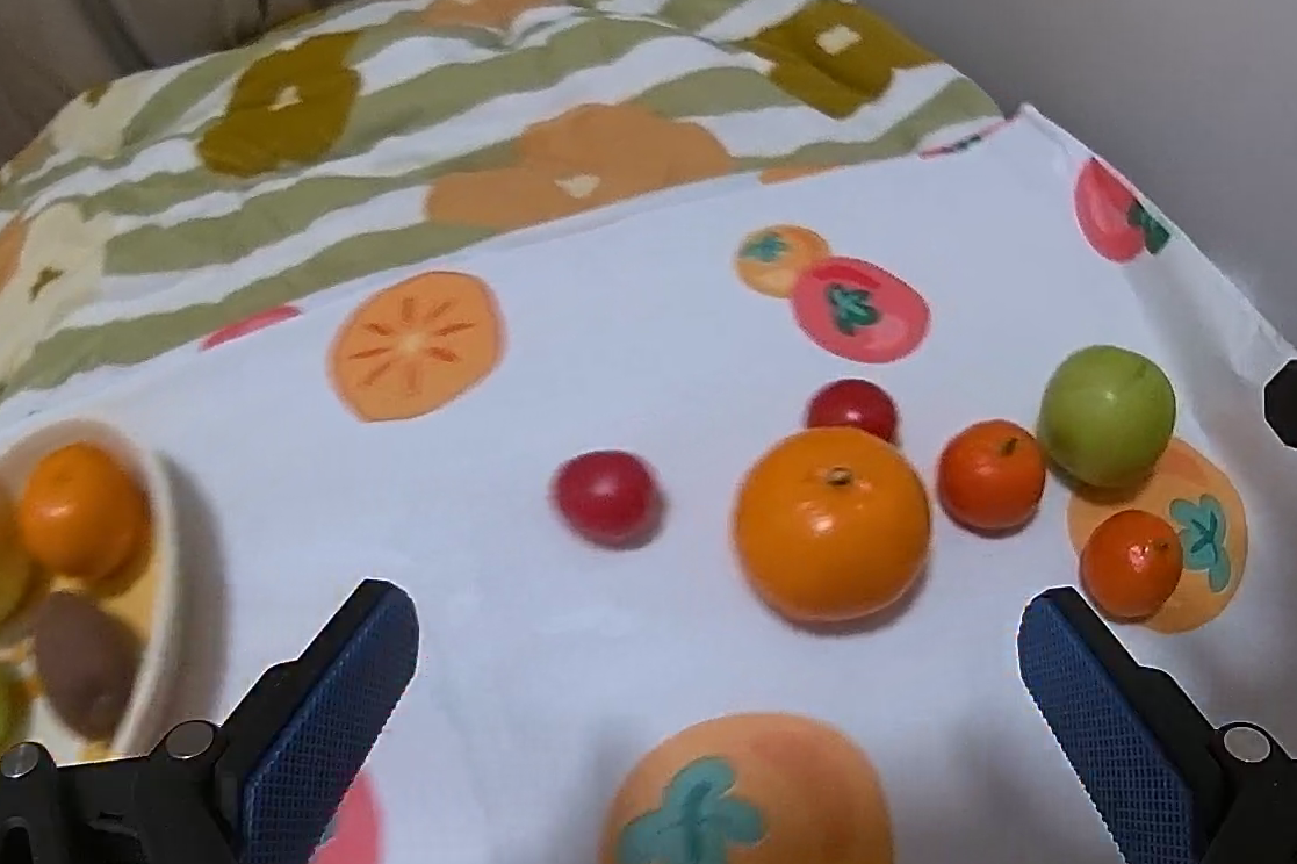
Is the large orange at (831,519)'s width under 9.7 cm?
Yes
Find the distance between the glossy orange at (993,473) and the large orange at (831,519). Report lengths in centimeters. No need to be exact. Leave out the unit.
7
which of the glossy orange at (993,473) and the large orange at (831,519) does the camera see from farther away
glossy orange
